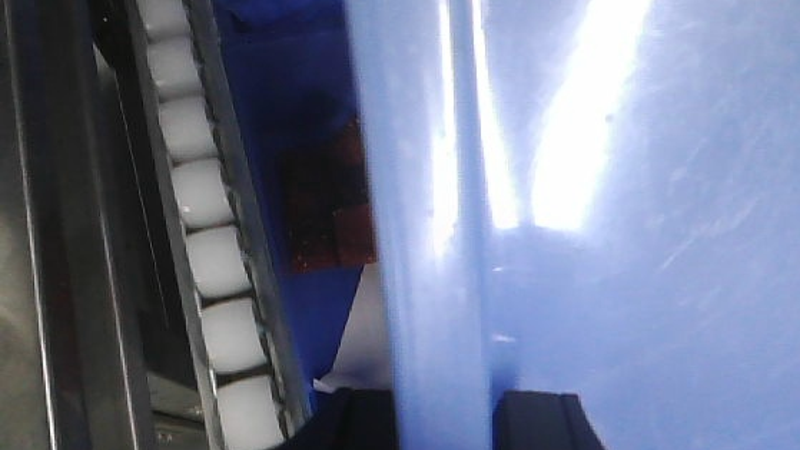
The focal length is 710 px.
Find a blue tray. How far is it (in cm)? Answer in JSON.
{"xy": [687, 262], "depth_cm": 14.8}
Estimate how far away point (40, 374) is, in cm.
28.4
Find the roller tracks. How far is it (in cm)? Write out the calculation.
Pixel: (202, 207)
Opposite edges: (171, 233), (259, 216)
Size in the image = sqrt((259 - 171)^2 + (233 - 216)^2) = 90 px
Physical size ≈ 4.1 cm
Depth = focal length * physical size / size in the image = 710 * 4.1 / 90 = 32.3 cm
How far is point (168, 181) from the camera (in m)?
0.336
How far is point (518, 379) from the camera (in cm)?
14.7
